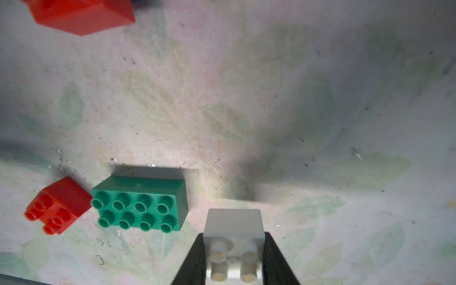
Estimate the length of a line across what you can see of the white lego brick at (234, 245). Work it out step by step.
True size ≈ 2.9 cm
Edge pixels: (204, 245), (263, 246)
Apparent size = √((263 - 204)² + (246 - 245)²) = 59 px
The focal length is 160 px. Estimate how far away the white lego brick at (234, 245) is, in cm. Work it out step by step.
Distance from the camera = focal length · true size / apparent size = 160 · 2.9 / 59 = 7.9 cm
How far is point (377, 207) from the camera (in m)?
0.12
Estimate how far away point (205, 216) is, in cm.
13.9
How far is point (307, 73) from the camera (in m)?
0.10
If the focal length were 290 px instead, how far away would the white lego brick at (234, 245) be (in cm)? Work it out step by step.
Distance from the camera = focal length · true size / apparent size = 290 · 2.9 / 59 = 14.3 cm
